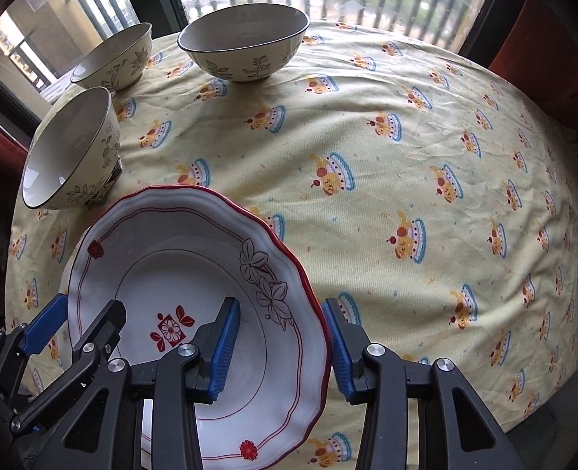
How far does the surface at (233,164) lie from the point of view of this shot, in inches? ~7.4 in
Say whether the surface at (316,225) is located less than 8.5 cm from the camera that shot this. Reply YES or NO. NO
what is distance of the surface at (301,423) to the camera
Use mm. ~85 mm
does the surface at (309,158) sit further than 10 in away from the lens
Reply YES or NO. NO
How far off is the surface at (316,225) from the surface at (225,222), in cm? ~8.3 cm
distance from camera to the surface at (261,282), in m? ~0.113 m
